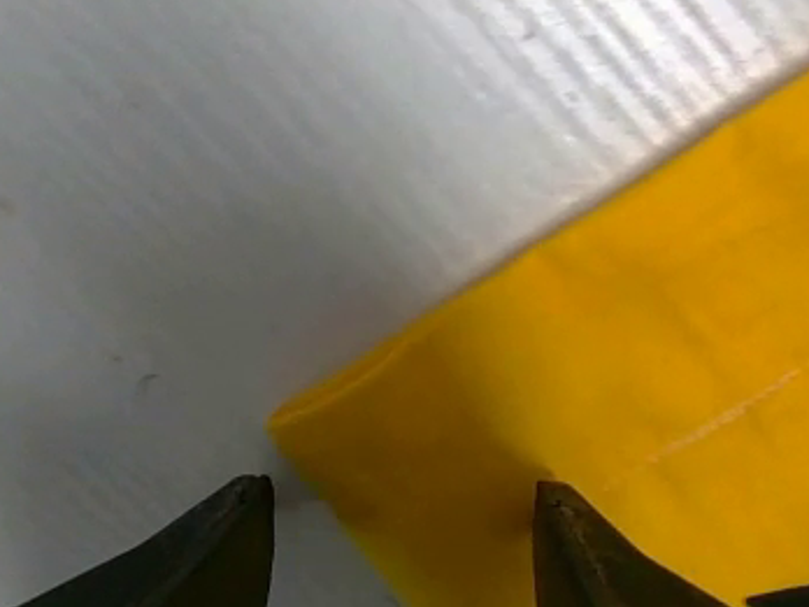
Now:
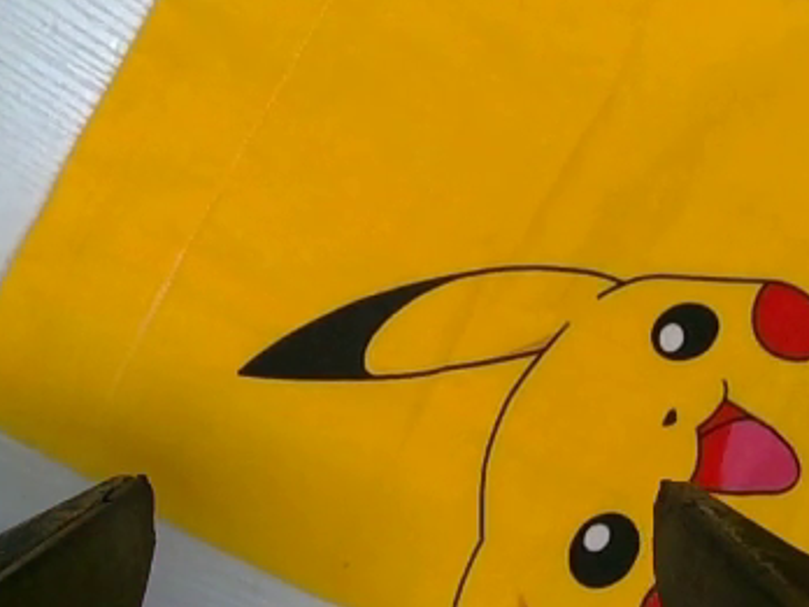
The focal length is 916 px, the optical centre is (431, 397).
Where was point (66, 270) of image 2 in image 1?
out of view
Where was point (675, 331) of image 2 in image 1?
out of view
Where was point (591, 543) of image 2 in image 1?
out of view
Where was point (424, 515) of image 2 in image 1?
out of view
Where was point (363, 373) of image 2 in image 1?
out of view
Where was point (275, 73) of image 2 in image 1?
out of view
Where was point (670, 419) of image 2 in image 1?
out of view
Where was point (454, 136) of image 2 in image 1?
out of view
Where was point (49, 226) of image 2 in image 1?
out of view
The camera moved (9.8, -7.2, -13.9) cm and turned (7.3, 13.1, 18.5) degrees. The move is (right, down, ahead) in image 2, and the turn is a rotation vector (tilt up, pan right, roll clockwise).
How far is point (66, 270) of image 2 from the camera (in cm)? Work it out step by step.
Match in image 1: out of view, so can't triangulate
Depth by eye ≈ 26.6 cm
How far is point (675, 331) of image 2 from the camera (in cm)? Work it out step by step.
Match in image 1: out of view, so can't triangulate
Depth by eye ≈ 33.6 cm
